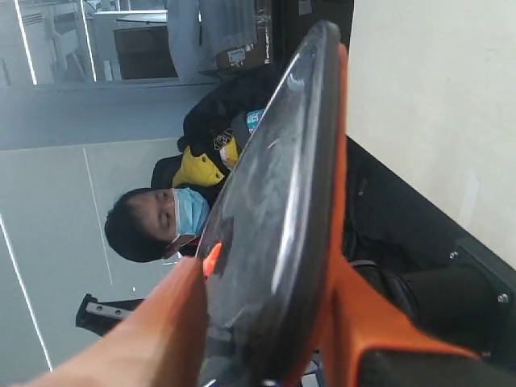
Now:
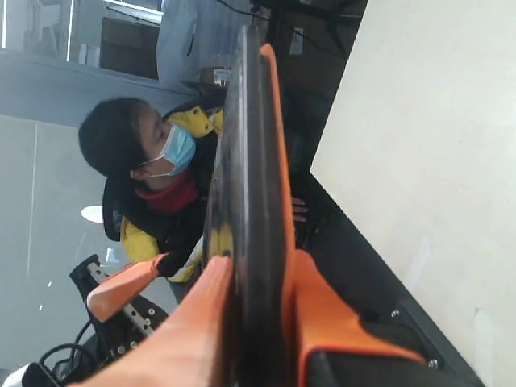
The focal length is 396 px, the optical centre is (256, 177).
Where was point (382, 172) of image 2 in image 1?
[413, 113]
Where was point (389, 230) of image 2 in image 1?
[433, 172]
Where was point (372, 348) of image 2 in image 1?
on the gripper
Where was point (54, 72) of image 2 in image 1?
[83, 95]
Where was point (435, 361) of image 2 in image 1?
[505, 295]
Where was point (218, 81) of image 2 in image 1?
[235, 63]
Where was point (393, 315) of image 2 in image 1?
[451, 257]
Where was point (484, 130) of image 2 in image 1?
[510, 40]
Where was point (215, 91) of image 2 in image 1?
[236, 73]
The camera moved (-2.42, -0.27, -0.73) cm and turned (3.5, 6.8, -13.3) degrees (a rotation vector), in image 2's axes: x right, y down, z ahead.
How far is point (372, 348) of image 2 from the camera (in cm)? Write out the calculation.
Same point in image 1: it moves with the camera, so can't triangulate
Depth ≈ 6.9 cm
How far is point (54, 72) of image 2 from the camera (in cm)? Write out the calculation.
Same point in image 1: (83, 95)
Lens distortion: small
Corrected for the turn = (83, 95) rotated by (-3.5, -6.8, 13.3) degrees = (50, 71)
Shift in x = 50 - 54 = -4 px, too small to triangulate
Depth ≈ 203.8 cm
